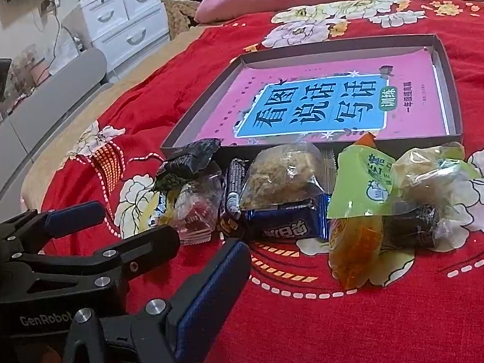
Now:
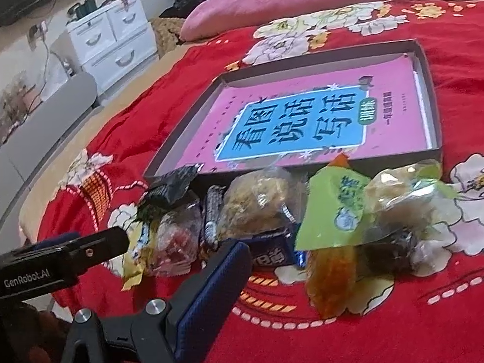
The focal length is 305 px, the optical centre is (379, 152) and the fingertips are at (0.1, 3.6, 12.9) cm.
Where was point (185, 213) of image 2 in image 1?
[206, 184]
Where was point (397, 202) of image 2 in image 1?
[424, 179]
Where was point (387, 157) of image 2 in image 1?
[410, 140]
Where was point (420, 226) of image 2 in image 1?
[441, 205]
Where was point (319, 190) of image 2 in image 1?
[348, 165]
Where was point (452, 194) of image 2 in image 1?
[472, 177]
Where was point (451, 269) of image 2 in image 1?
[469, 246]
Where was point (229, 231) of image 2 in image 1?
[254, 202]
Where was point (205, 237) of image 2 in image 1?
[227, 207]
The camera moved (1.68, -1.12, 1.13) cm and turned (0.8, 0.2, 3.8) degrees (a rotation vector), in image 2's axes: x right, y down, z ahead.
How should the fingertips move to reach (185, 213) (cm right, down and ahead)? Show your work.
Same point in image 1: (206, 184)
Lens distortion: too large to triangulate
Depth ≈ 20.4 cm
Right of the camera ≈ -15.5 cm
Down from the camera ≈ 4.9 cm
Offset = (right, down, depth) − fingertips = (-15.5, 4.9, 20.4) − (0.1, 3.6, 12.9) = (-15.6, 1.3, 7.5) cm
Is that point where the fingertips would close? no
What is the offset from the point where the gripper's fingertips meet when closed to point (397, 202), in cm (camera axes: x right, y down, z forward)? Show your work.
Same point in image 1: (424, 179)
Lens distortion: small
Without the rotation = (424, 179) rotated by (-0.8, -0.2, -3.8) degrees = (425, 180)
Disparity in x = 425 − 397 = 28 px
Pixels from centre = 425 − 379 = 46 px
Depth = (focal length × move right − pixels from centre × move ahead) / disparity = (305 × 1.68 − 46 × 1.13) / 28 = (512.4 − 51.98) / 28 = 460.42 / 28 = 16.4 cm
Right of the camera = (x − centre x) × depth / focal length = (397 − 379) × 16.4 / 305 = 1.0 cm
Down from the camera = (y − centre y) × depth / focal length = (202 − 152) × 16.4 / 305 = 2.7 cm
Offset = (right, down, depth) − fingertips = (1.0, 2.7, 16.4) − (0.1, 3.6, 12.9) = (0.9, -0.9, 3.5) cm
Is that point where the fingertips would close? no
